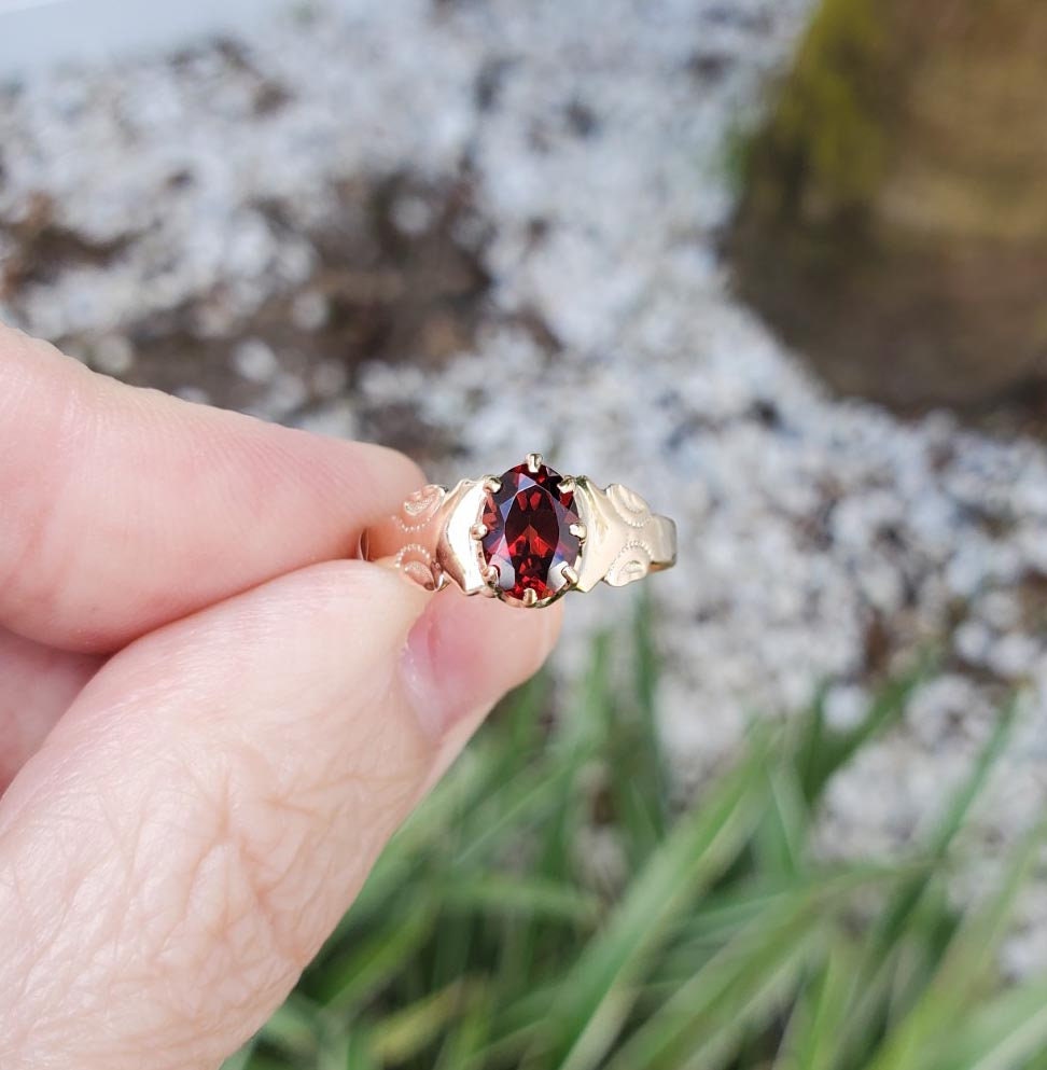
From one end to the other, the ring at (522, 536) is roughly 1.9 centimeters.
